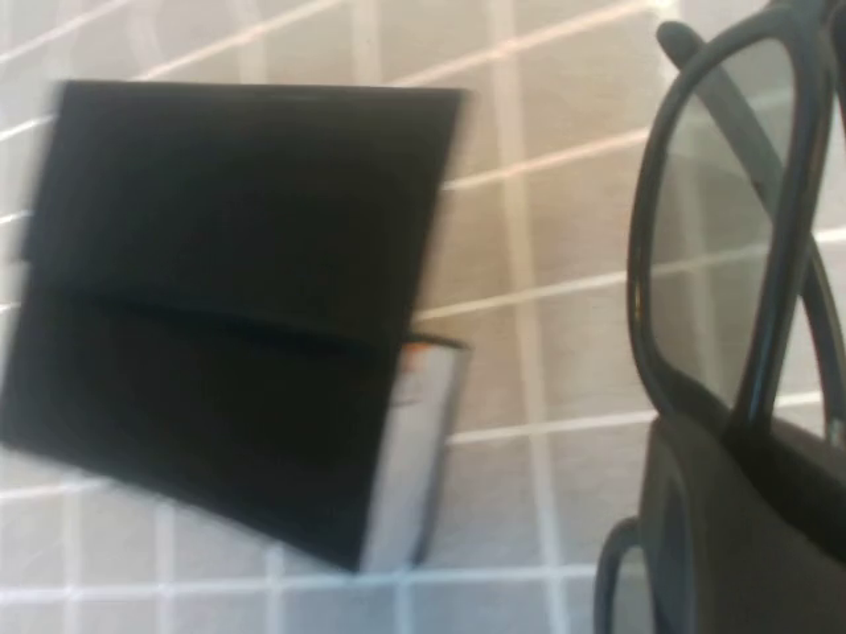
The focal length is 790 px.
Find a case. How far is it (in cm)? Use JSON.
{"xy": [226, 304], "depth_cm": 24.3}
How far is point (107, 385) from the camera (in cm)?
26.6
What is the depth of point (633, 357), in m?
0.22
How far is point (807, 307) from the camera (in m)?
0.20
